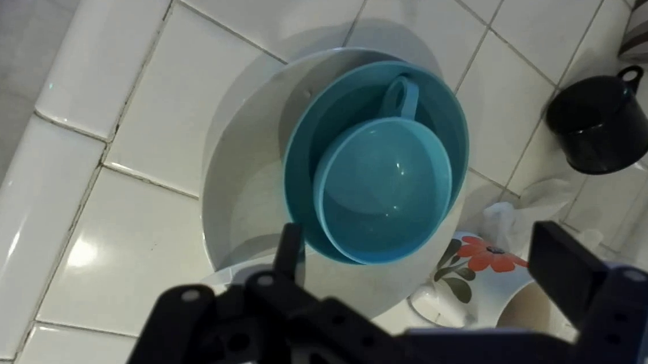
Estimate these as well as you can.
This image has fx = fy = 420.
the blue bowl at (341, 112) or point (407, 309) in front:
blue bowl at (341, 112)
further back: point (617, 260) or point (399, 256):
point (617, 260)
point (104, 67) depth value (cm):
25
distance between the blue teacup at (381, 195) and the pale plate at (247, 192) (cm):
10
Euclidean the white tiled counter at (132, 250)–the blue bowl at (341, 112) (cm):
17
